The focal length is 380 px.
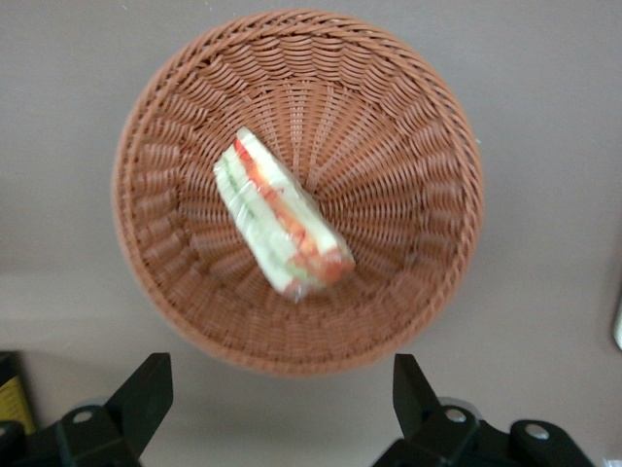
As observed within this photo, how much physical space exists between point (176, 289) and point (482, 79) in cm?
32.1

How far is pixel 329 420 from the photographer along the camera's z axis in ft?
1.380

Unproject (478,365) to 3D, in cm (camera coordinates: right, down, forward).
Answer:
(17.3, 13.3, 39.4)

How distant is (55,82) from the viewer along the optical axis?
32.9 centimetres

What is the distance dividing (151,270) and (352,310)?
0.601 ft

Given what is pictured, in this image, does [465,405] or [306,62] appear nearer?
[306,62]

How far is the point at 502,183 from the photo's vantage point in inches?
13.42

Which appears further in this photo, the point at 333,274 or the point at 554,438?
the point at 333,274

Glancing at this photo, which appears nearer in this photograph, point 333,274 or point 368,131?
point 333,274

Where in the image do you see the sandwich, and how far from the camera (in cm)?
[281, 215], 25.0 cm

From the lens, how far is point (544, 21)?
304 mm

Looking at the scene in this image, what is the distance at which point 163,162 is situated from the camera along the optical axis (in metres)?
0.317

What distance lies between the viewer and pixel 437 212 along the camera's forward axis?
0.320 m

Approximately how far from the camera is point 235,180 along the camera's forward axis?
0.947 feet

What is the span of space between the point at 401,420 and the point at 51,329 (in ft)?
1.344

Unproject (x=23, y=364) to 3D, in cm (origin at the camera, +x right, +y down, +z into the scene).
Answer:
(-31.8, 13.8, 41.1)

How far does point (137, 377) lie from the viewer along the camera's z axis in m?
0.126

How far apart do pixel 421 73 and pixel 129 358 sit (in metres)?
0.397

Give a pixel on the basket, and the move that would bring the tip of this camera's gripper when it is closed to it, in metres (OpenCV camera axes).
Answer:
(389,185), offset (0.079, -0.099, 0.170)
